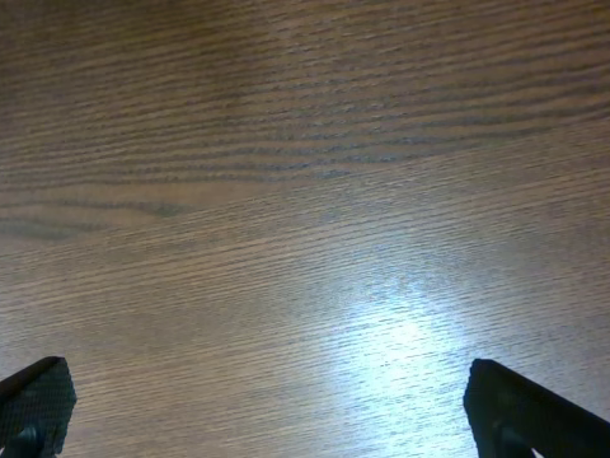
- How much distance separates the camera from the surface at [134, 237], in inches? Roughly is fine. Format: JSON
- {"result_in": 7}
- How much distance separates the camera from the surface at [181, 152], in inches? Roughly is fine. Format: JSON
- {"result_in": 7}
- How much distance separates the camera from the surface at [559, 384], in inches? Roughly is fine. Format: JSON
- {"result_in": 9}
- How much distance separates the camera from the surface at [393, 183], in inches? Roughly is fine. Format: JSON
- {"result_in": 7}
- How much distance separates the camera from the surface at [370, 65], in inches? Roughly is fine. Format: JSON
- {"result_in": 7}
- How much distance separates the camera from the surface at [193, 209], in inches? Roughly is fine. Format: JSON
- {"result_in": 7}
